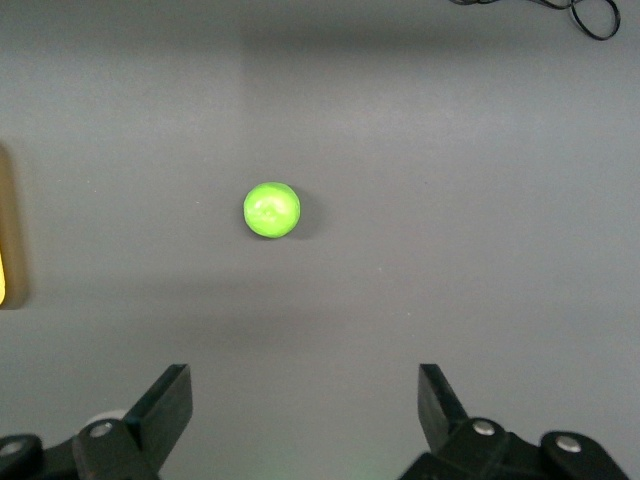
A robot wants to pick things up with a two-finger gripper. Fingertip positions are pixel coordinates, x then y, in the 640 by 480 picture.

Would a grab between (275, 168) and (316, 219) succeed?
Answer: No

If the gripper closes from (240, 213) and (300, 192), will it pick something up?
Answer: Yes

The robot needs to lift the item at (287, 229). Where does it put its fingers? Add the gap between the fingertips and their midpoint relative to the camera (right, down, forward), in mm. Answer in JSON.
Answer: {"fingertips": [[251, 184], [293, 233]], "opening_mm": 90, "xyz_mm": [-69, -45, 538]}

